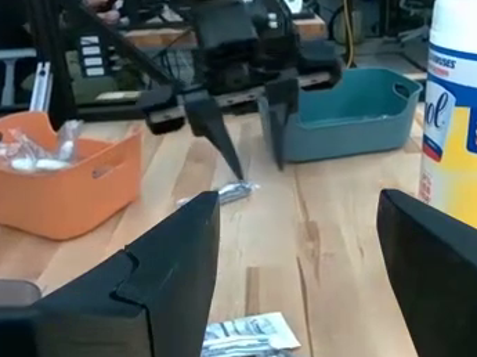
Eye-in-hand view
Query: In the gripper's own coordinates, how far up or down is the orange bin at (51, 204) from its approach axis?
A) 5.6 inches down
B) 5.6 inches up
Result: A
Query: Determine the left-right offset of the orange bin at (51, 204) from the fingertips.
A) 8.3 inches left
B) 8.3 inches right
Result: A
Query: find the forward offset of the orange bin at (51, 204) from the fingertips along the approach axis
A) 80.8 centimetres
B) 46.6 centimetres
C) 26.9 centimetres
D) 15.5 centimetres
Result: C
